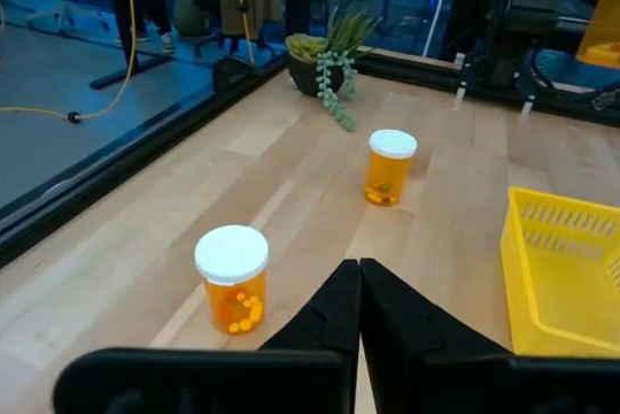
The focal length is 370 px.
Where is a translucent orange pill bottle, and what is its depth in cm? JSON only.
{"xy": [232, 248], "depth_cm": 24.2}
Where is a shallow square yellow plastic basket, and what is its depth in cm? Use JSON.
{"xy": [589, 259], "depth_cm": 33.9}
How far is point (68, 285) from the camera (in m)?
0.28
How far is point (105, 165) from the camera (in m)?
0.38
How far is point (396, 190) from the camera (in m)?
0.38
